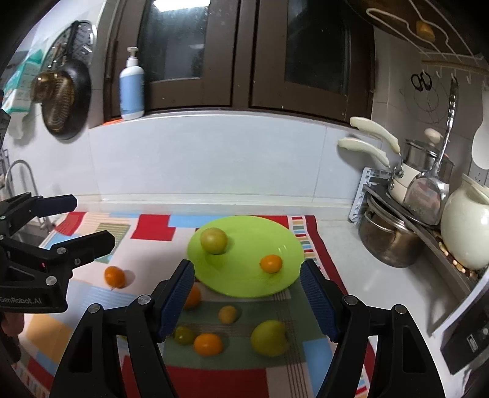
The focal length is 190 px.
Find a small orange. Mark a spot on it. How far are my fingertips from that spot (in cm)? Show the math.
Where the fingertips would meet: at (249, 262), depth ≈ 12.9 cm
Small orange: at (270, 263), depth ≈ 30.4 cm
Ahead = object depth − fingertip depth = 30.4 − 12.9 = 17.5 cm
Right of the fingertips ≈ 3.8 cm
Down from the fingertips ≈ 5.2 cm
Straight-line distance = √(ahead² + right² + down²) = √(17.5² + 3.8² + 5.2²) = 18.6 cm
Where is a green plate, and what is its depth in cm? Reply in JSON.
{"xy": [244, 282], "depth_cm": 29.3}
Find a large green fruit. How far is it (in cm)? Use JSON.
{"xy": [269, 337], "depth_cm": 17.8}
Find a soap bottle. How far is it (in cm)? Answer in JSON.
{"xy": [132, 89], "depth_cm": 30.0}
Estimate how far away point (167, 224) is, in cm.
41.4
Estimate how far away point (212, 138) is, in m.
0.376
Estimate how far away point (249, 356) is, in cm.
18.9
